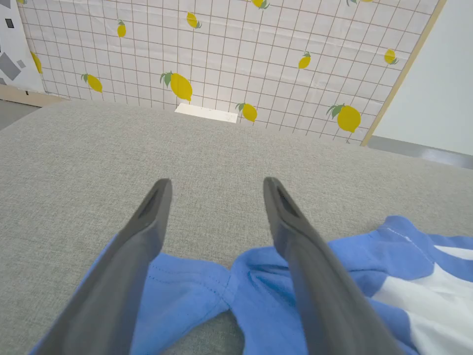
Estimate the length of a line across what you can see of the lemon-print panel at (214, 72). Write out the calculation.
Actual size: about 126.7 cm
Opposite edges: (43, 72), (406, 72)
Size in pixels = 406 - 43 = 363 px
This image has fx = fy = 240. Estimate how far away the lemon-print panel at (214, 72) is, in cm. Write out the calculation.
Distance from the camera = focal length * actual size / size in pixels = 240 * 126.7 / 363 = 83.8 cm
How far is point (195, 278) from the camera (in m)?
0.153
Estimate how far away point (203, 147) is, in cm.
30.2
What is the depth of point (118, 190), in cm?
23.0
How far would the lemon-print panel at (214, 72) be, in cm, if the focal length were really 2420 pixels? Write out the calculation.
Distance from the camera = focal length * actual size / size in pixels = 2420 * 126.7 / 363 = 844.7 cm
